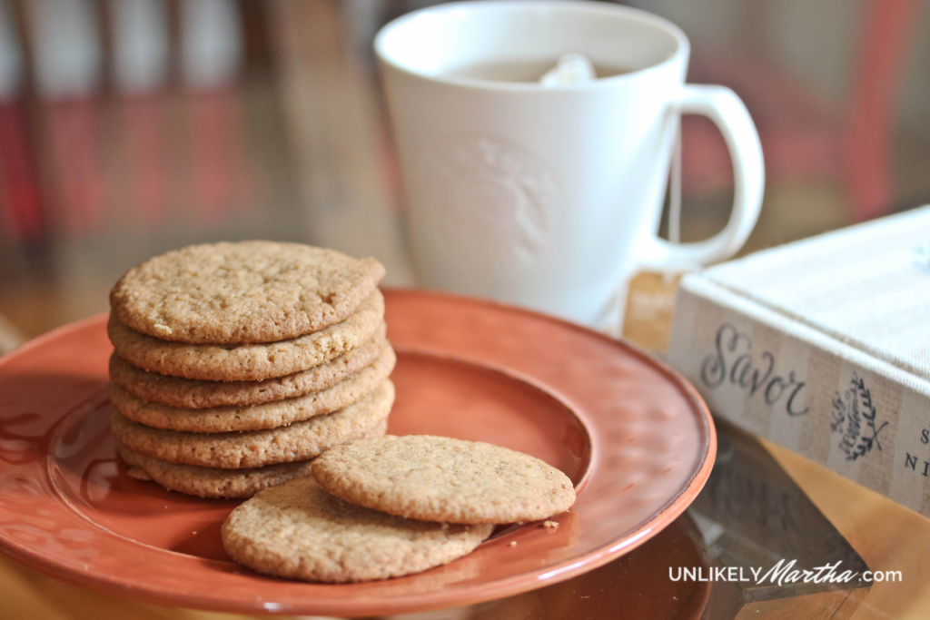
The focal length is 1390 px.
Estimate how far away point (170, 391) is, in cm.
37.0
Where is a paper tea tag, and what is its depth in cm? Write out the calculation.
Pixel: (650, 310)
Edge pixels: (644, 348), (657, 272)
Span in pixels = √((657 - 644)² + (348 - 272)²) = 77 px
Actual span ≈ 2.8 cm
Distance = focal length · actual span / span in pixels = 1390 · 2.8 / 77 = 50.5 cm
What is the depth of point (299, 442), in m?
0.376
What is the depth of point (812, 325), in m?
0.405
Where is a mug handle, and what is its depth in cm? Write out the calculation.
Pixel: (743, 182)
Edge pixels: (698, 266), (736, 94)
Span in pixels = √((736 - 698)² + (266 - 94)²) = 176 px
Actual span ≈ 5.7 cm
Distance = focal length · actual span / span in pixels = 1390 · 5.7 / 176 = 45.0 cm
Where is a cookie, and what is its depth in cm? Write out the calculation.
Pixel: (255, 411)
Edge pixels: (121, 414), (386, 378)
Span in pixels = √((386 - 121)² + (414 - 378)²) = 267 px
Actual span ≈ 7.2 cm
Distance = focal length · actual span / span in pixels = 1390 · 7.2 / 267 = 37.5 cm
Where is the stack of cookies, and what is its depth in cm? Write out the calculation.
Pixel: (246, 363)
Edge pixels: (113, 405), (383, 319)
Span in pixels = √((383 - 113)² + (405 - 319)²) = 283 px
Actual span ≈ 7.7 cm
Distance = focal length · actual span / span in pixels = 1390 · 7.7 / 283 = 37.8 cm
